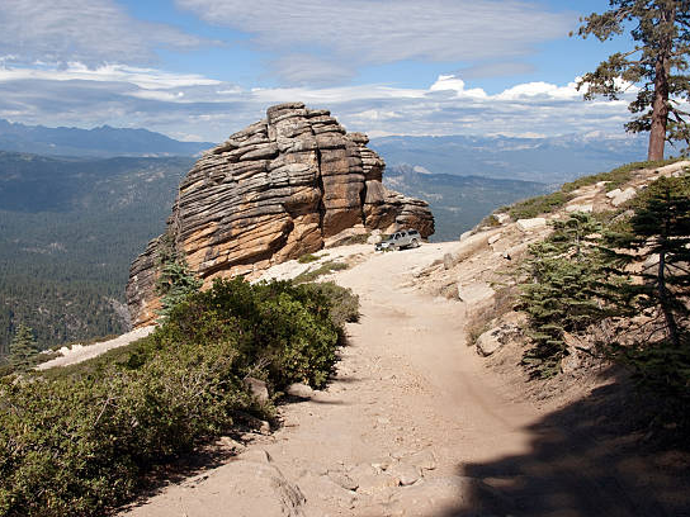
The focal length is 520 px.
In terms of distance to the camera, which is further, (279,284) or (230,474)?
(279,284)

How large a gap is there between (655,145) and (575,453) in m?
28.0

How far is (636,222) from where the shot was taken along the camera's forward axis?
24.9 ft

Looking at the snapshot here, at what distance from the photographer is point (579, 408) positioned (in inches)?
371

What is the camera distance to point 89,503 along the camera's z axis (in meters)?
5.42

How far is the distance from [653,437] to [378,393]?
6168mm

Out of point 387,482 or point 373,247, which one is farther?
point 373,247

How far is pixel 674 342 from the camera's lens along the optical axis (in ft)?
23.9

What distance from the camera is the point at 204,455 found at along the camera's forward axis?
754 cm

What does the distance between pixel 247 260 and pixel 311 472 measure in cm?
3492

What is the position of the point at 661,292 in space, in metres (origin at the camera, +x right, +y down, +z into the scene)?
(4.36, 0.46, 7.22)

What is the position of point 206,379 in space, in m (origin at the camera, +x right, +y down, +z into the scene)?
(-2.17, 1.89, 7.99)

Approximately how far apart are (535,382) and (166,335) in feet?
26.6

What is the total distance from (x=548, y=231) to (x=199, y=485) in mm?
22086

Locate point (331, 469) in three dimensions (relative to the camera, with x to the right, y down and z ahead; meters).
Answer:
(-0.20, 3.12, 7.63)

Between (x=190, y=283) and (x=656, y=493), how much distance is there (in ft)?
91.0

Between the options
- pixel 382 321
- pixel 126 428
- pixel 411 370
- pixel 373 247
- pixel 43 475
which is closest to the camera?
pixel 43 475

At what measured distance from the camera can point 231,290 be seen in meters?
12.2

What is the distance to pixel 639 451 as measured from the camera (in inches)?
283

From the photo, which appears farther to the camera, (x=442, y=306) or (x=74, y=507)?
(x=442, y=306)

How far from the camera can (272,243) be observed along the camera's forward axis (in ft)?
136

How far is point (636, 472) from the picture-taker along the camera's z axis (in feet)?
22.1

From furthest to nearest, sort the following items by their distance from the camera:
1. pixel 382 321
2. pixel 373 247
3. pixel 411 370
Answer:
pixel 373 247 → pixel 382 321 → pixel 411 370
